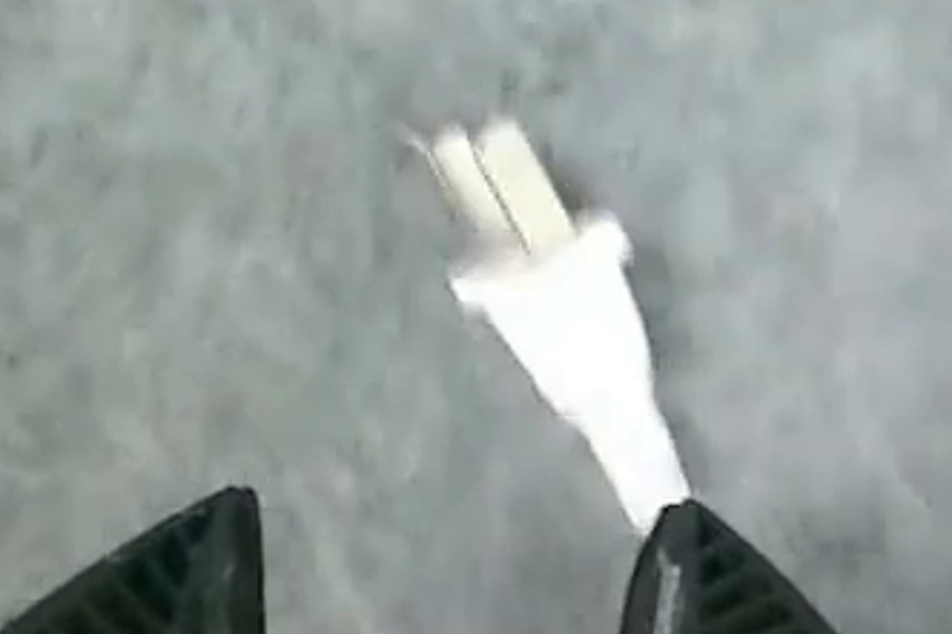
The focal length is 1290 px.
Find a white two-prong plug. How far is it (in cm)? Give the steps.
Position in the image: (557, 305)
Endpoints: (437, 132), (670, 430)
Size in the image = √((670 − 437)² + (430 − 132)²) = 378 px
Physical size ≈ 5.0 cm
Distance = focal length × physical size / size in the image = 1290 × 5.0 / 378 = 17.1 cm
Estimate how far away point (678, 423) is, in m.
0.169
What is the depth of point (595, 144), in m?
0.157
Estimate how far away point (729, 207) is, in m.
0.157
